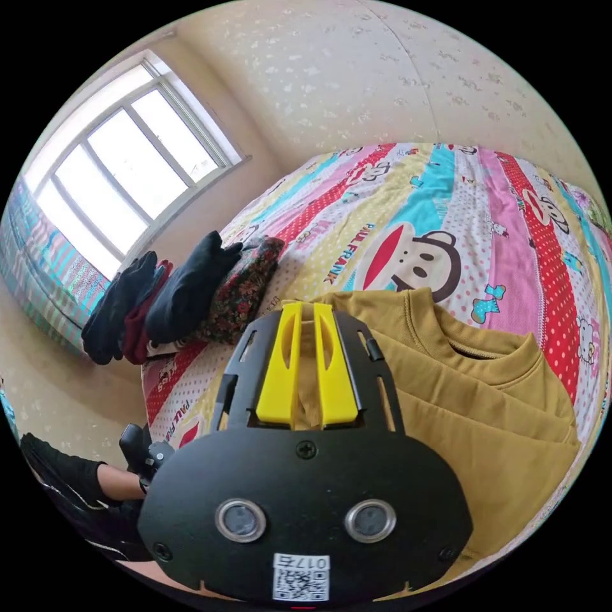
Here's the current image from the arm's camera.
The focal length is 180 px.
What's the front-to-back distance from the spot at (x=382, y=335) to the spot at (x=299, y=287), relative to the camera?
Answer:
13.9 centimetres
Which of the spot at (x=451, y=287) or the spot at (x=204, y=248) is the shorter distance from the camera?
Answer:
the spot at (x=451, y=287)
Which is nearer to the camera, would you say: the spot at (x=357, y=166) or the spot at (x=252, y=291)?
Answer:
the spot at (x=252, y=291)
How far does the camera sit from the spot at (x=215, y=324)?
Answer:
33.8 centimetres
